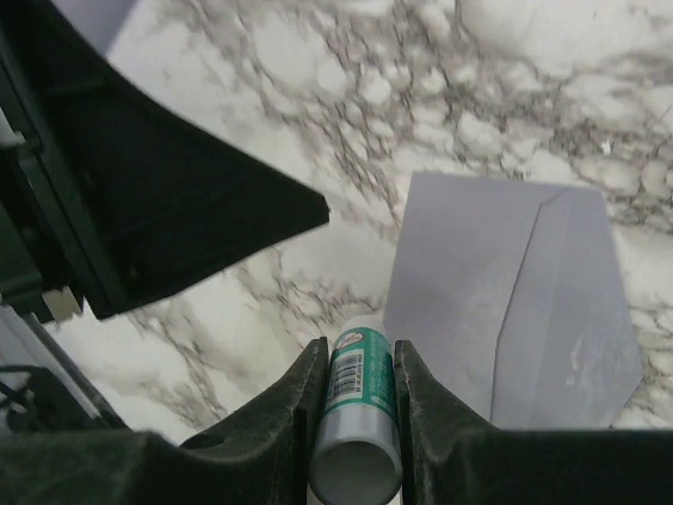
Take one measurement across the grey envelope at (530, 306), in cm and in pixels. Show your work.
Actual size ~ 15.8 cm
Edges: (389, 292), (629, 316)
Size in pixels = sqrt((629 - 389)**2 + (316 - 292)**2) = 241 px
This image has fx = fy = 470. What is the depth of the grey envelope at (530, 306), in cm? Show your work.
Depth = focal length * actual size / size in pixels = 470 * 15.8 / 241 = 30.8 cm
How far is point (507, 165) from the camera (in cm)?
32.2
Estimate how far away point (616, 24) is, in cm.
30.6
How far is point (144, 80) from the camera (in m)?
0.451
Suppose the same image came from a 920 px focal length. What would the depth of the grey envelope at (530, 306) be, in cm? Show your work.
Depth = focal length * actual size / size in pixels = 920 * 15.8 / 241 = 60.3 cm
